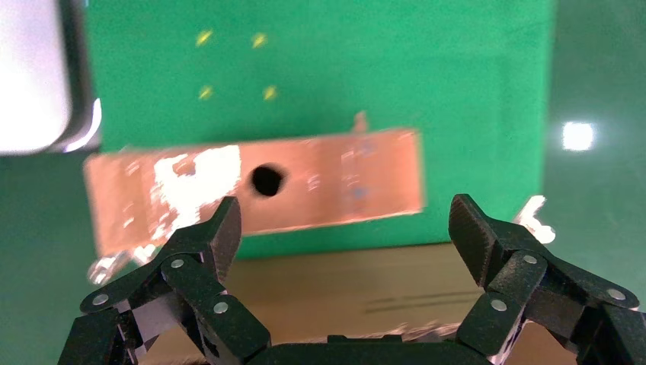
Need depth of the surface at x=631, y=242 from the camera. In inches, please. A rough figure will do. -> about 16 inches
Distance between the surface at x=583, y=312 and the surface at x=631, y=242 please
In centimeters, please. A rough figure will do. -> about 43 centimeters
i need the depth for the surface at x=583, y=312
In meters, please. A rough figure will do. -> about 0.09 meters
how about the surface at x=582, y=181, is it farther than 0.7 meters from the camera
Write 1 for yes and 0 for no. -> 0
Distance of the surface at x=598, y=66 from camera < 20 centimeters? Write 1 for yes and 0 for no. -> 0
